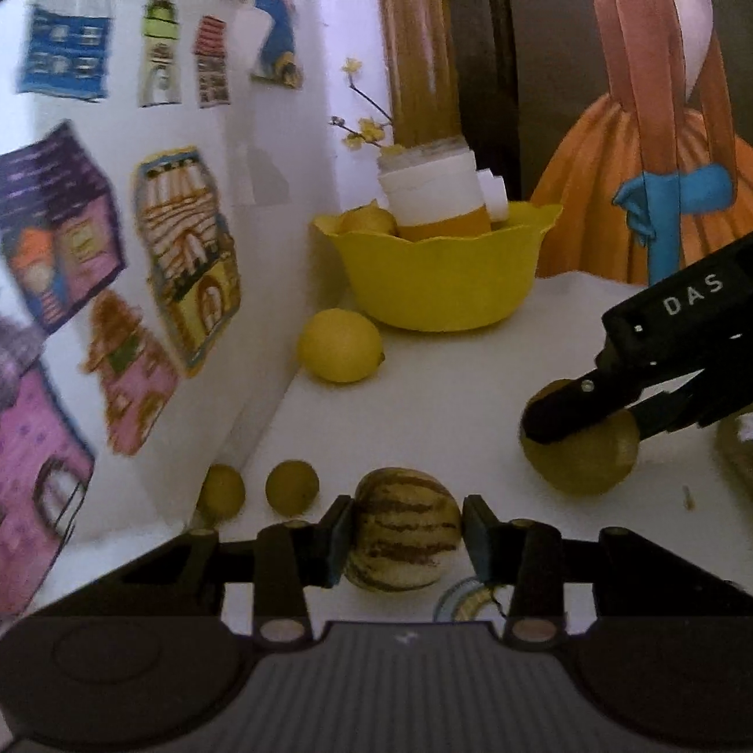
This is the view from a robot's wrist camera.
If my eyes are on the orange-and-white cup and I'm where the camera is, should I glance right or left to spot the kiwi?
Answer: right
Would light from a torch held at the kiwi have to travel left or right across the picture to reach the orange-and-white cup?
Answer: left
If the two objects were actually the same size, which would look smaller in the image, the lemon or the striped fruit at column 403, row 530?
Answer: the lemon
